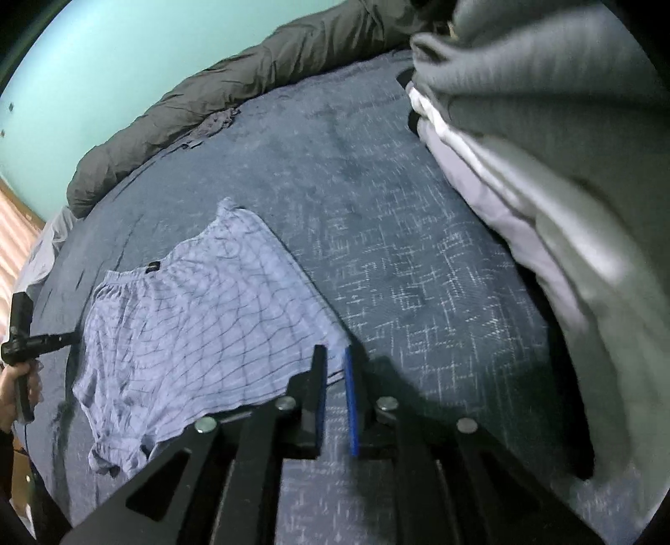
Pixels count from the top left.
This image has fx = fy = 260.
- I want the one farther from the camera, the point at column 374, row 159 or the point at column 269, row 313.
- The point at column 374, row 159
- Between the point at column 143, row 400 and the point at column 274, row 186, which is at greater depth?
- The point at column 274, row 186
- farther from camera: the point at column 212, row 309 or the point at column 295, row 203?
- The point at column 295, row 203
